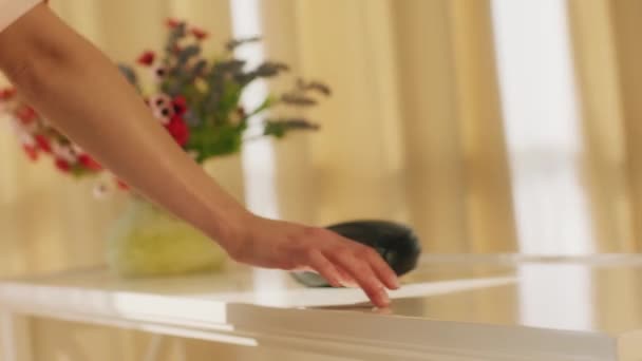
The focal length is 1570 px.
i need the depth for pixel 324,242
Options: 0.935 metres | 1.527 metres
1.527 metres
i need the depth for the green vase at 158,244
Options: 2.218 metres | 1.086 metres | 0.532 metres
2.218 metres
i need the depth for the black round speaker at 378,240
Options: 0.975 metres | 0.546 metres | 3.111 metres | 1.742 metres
1.742 metres
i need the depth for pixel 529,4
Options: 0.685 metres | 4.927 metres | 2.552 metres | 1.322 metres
2.552 metres
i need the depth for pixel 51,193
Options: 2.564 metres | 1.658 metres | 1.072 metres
2.564 metres
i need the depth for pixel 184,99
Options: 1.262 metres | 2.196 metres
2.196 metres
